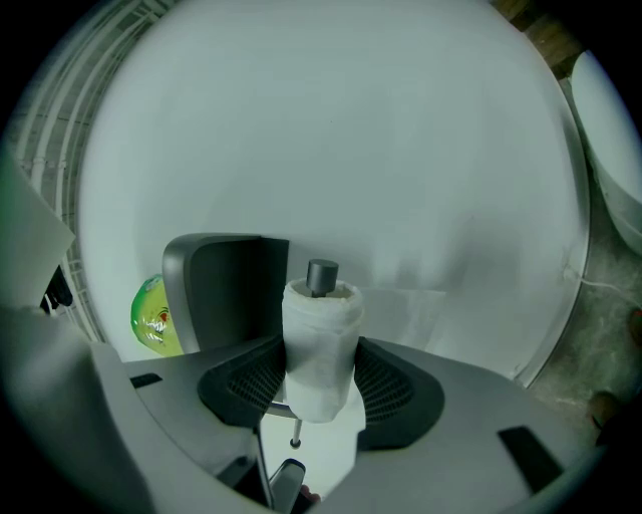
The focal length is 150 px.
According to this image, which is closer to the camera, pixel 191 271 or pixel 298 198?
pixel 191 271

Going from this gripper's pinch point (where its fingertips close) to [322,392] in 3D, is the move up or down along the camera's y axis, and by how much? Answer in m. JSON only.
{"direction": "down", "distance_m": 0.030}

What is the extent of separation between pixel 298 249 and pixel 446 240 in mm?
154

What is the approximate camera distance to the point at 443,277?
13.8 cm

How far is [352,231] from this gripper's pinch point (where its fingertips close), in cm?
9.2

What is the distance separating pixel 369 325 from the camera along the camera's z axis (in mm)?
156

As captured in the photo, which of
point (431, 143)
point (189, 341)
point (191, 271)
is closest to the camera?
point (191, 271)

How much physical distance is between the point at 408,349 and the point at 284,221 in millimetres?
141

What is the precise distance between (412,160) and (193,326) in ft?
0.71

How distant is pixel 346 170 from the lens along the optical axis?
127 mm

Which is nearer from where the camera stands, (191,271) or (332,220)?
(191,271)

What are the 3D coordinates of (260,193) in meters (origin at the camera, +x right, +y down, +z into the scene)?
(-0.061, -0.065, 0.139)

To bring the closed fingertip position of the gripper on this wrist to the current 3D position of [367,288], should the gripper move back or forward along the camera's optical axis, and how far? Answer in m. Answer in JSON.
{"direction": "forward", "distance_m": 0.042}

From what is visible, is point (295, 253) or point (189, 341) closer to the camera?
point (189, 341)

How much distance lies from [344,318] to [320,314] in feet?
0.04

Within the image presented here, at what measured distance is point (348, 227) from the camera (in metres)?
0.14

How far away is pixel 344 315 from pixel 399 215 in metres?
0.11

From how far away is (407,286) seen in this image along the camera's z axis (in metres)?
0.14

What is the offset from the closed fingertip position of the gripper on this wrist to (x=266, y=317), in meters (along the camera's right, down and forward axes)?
(-0.056, 0.015, 0.055)

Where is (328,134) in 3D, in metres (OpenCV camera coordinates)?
(0.007, -0.118, 0.121)

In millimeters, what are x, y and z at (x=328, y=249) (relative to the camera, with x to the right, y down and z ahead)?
(7, -8, 145)

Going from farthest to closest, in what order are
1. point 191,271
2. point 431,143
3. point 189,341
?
point 431,143, point 189,341, point 191,271

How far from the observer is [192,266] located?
66 millimetres

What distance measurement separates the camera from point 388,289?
14.7 cm

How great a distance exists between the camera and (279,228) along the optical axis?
0.15 metres

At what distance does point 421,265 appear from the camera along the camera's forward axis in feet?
0.45
